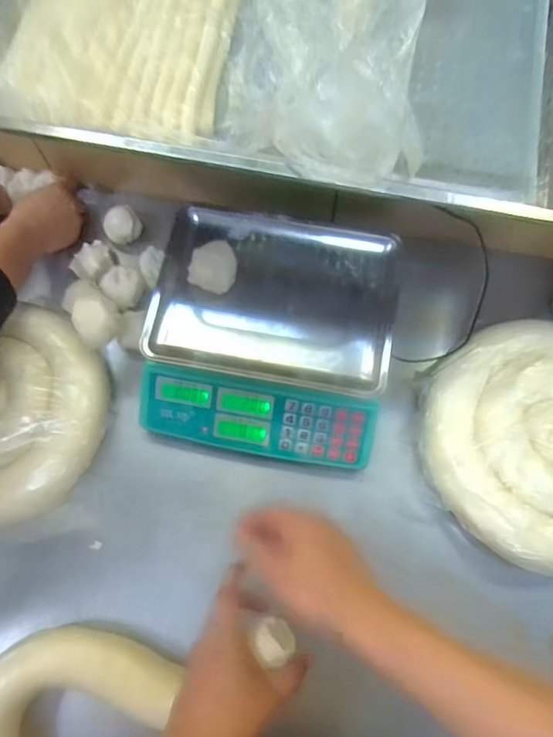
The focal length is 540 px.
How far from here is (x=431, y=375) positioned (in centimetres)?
64.3

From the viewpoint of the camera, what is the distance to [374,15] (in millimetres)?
536

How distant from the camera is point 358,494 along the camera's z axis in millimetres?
667

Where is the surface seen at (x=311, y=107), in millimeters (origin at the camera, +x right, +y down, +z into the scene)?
(32, -235, 483)

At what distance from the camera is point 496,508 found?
1.920 ft

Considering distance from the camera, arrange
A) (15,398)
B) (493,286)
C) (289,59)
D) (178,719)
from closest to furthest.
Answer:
(178,719) → (289,59) → (15,398) → (493,286)

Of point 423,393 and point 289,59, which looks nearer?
point 289,59

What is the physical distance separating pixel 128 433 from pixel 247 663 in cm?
30.2

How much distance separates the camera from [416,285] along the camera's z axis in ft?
2.70

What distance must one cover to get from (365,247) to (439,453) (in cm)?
25.7

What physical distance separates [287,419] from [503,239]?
376 millimetres

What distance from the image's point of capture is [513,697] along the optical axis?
1.026 ft

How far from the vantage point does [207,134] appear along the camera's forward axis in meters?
0.53

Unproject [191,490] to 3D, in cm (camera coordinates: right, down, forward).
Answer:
(-10.5, 15.1, 66.3)

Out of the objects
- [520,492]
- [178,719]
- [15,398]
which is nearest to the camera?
[178,719]

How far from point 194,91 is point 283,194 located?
29.9 cm

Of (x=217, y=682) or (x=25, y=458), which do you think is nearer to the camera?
(x=217, y=682)

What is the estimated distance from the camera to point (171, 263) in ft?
2.06

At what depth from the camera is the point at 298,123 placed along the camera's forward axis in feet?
1.58

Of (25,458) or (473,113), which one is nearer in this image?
(473,113)

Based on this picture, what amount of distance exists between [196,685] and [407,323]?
1.898 feet

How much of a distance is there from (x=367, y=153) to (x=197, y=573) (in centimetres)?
50.1

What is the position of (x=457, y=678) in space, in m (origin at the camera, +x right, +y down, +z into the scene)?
(0.110, 0.189, 0.327)
